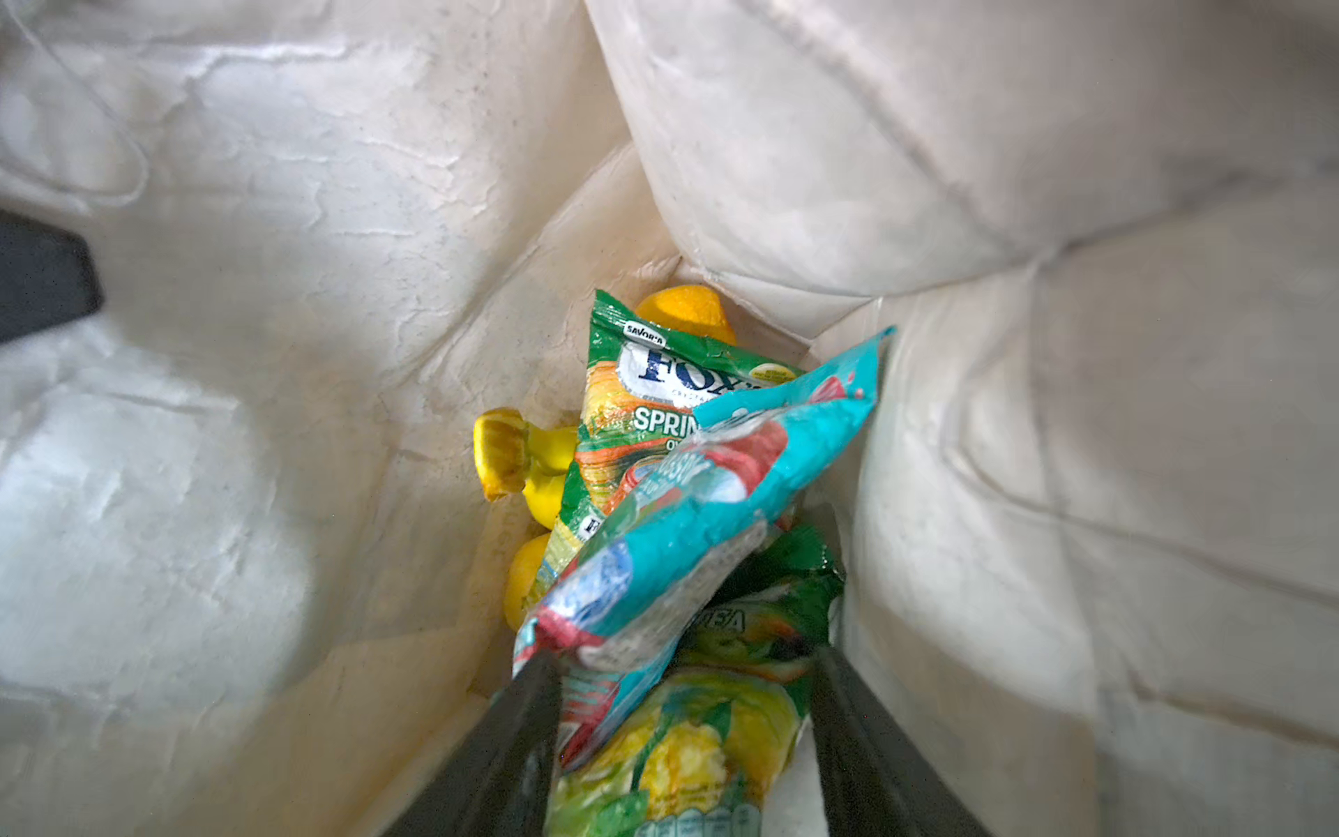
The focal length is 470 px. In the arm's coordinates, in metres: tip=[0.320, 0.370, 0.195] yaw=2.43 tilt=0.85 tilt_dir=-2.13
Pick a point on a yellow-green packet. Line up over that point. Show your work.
Yellow-green packet: pixel (696, 747)
Where the gripper would land: (717, 645)
Offset right in the picture ≈ -0.002 m
Offset up in the picture ≈ -0.020 m
Picture right, in the arm's axes = (cos(yaw), sin(yaw)) = (cos(2.43), sin(2.43)) = (-0.757, 0.653)
Picture up, in the arm's axes = (-sin(yaw), cos(yaw)) = (-0.653, -0.757)
Move = offset right × picture right + offset up × picture up = -0.002 × (-0.757, 0.653) + (-0.020) × (-0.653, -0.757) = (0.015, 0.014) m
Target = tip + move = (0.320, 0.370) + (0.015, 0.014) = (0.335, 0.384) m
Distance to move = √(0.015² + 0.014²) = 0.021 m
Lined up to begin with (within 0.02 m)? 0.021 ≥ 0.02, so no
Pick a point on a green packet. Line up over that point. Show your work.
Green packet: pixel (653, 391)
Where the gripper would land: (717, 645)
Offset right in the picture ≈ -0.028 m
Offset up in the picture ≈ 0.099 m
Picture right, in the arm's axes = (cos(yaw), sin(yaw)) = (cos(2.43), sin(2.43)) = (-0.757, 0.653)
Picture up, in the arm's axes = (-sin(yaw), cos(yaw)) = (-0.653, -0.757)
Move = offset right × picture right + offset up × picture up = -0.028 × (-0.757, 0.653) + 0.099 × (-0.653, -0.757) = (-0.043, -0.093) m
Target = tip + move = (0.320, 0.370) + (-0.043, -0.093) = (0.277, 0.277) m
Distance to move = √((-0.043)² + (-0.093)²) = 0.102 m
Lined up to begin with (within 0.02 m)? 0.102 ≥ 0.02, so no
